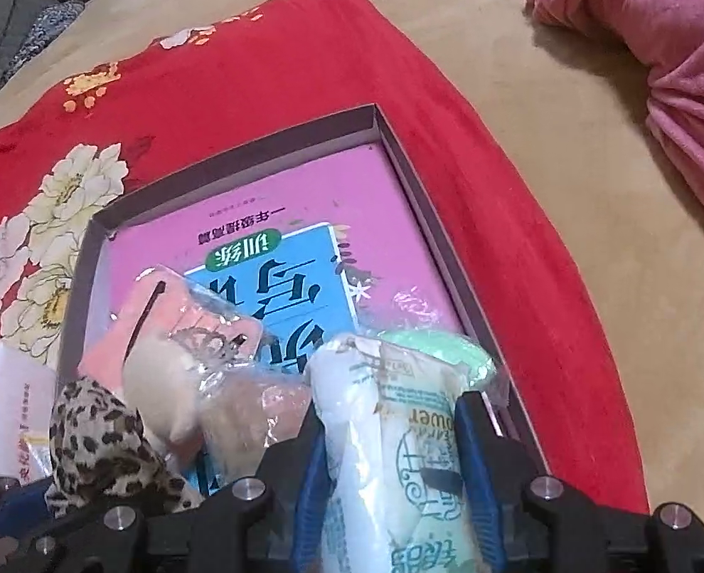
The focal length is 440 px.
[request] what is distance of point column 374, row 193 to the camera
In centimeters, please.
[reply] About 26.4 cm.
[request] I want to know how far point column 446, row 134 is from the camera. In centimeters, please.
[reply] About 28.4 cm.
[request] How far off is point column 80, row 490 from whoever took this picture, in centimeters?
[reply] About 11.0 cm.
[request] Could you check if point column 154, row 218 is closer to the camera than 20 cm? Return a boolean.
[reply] False
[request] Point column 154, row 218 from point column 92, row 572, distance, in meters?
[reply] About 0.279 m.
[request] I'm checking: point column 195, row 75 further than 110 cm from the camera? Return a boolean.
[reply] False
